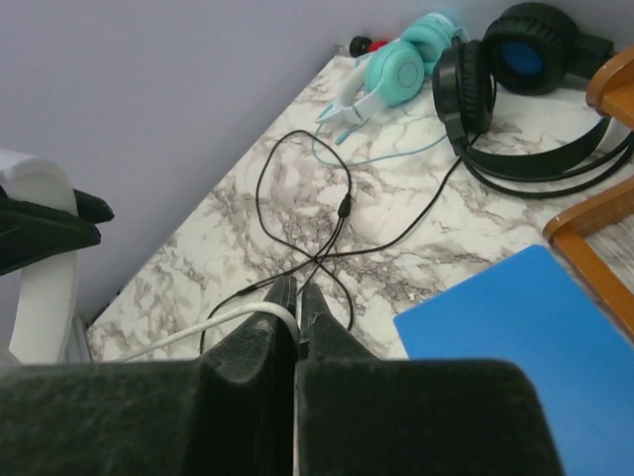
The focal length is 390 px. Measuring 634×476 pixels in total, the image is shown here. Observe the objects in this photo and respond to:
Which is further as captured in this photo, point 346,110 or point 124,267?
point 124,267

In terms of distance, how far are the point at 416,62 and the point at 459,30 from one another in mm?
70

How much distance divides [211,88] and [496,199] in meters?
0.53

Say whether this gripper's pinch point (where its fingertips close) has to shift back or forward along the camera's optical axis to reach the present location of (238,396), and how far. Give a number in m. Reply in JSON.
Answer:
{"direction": "back", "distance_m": 0.103}

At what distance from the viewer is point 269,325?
97 millimetres

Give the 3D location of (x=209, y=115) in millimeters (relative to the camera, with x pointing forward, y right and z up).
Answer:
(722, -206, 233)

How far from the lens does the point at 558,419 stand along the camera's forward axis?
30 mm

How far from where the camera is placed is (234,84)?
723mm

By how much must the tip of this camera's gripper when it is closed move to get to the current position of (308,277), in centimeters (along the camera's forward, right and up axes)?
(35.1, -0.9, -2.7)

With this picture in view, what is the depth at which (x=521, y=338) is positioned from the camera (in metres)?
0.33

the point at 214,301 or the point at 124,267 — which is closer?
the point at 214,301

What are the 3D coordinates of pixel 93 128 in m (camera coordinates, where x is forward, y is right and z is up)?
(0.624, -0.368, 0.183)

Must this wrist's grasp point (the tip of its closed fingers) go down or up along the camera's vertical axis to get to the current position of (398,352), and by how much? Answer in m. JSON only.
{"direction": "down", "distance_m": 0.093}

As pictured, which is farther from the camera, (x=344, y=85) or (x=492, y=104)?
(x=344, y=85)

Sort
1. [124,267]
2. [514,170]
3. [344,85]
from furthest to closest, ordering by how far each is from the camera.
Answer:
[124,267] > [344,85] > [514,170]

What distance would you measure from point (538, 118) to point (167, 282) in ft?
1.94

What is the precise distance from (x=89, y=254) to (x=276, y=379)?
75.4 cm

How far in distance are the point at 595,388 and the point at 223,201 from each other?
1.916 ft

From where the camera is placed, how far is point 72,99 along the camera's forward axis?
0.59 meters

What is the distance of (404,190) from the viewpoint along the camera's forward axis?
0.49 meters

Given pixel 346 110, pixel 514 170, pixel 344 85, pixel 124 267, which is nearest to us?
pixel 514 170

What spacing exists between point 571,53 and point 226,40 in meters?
0.54

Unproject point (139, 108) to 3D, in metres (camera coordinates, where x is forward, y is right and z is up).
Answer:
(0.650, -0.305, 0.223)

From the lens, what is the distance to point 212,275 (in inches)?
23.70

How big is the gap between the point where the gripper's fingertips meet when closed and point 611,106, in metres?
0.23

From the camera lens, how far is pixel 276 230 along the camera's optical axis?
57.9 cm

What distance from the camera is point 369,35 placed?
69.9 centimetres
